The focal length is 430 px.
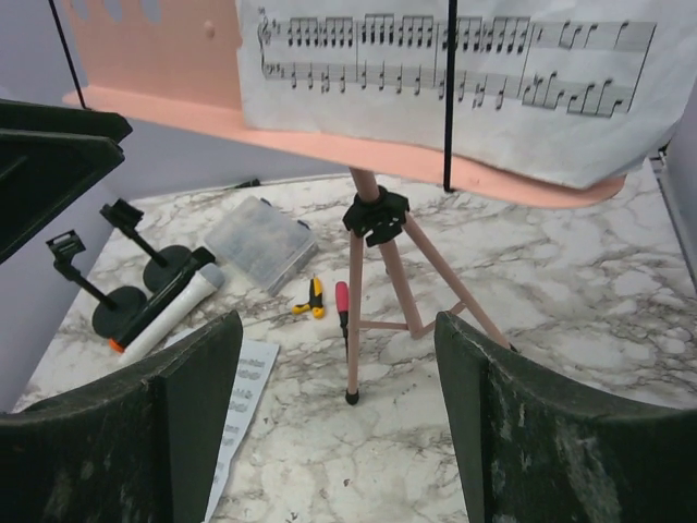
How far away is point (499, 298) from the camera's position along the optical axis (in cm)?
64.0

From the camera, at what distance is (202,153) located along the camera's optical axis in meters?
0.918

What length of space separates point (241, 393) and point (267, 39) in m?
0.563

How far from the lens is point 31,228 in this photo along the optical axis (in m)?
0.185

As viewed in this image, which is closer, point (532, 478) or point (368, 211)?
point (532, 478)

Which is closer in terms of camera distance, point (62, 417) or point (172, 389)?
point (62, 417)

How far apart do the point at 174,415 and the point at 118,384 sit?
0.050 feet

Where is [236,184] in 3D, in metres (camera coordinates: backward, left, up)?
(-0.968, 0.261, 0.181)

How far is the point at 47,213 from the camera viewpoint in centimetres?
18.6

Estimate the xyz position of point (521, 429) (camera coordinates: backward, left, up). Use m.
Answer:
(-0.071, -0.028, -0.028)

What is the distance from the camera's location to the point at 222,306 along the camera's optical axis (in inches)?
30.53

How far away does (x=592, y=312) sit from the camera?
59.0cm

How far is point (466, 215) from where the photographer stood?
0.744m

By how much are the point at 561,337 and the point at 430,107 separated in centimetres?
49.1

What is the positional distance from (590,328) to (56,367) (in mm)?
921

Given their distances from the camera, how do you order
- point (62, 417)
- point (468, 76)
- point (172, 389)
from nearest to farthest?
1. point (62, 417)
2. point (172, 389)
3. point (468, 76)

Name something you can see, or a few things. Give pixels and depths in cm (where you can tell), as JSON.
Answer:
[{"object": "clear plastic box", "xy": [259, 240]}, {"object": "grey-headed microphone", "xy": [164, 319], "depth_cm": 75.4}, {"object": "tripod", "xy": [401, 279], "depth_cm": 49.9}]

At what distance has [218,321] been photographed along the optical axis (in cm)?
13.1
